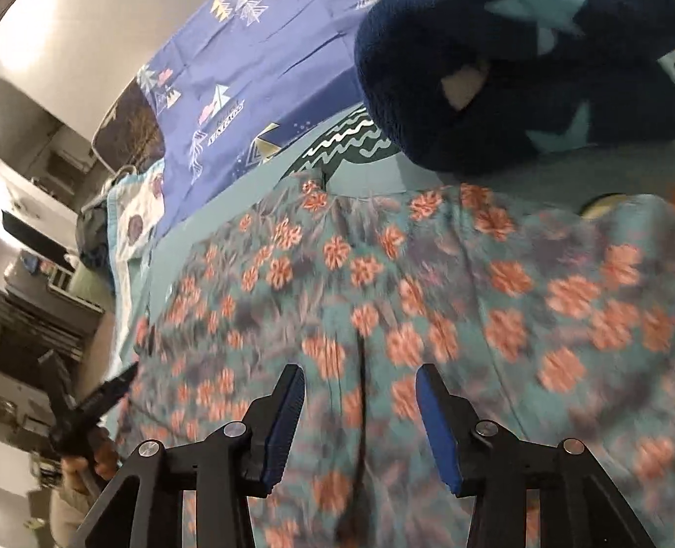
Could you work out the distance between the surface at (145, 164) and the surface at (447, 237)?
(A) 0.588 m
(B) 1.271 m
(B) 1.271 m
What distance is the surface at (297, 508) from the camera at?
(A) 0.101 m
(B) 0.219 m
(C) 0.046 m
(A) 0.101 m
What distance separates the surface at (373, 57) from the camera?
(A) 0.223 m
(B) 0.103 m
(B) 0.103 m
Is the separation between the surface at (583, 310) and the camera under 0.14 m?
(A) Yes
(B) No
(A) Yes
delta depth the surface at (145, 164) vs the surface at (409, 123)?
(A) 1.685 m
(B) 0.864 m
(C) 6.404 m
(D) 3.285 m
(B) 0.864 m
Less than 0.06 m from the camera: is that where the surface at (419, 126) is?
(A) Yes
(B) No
(B) No
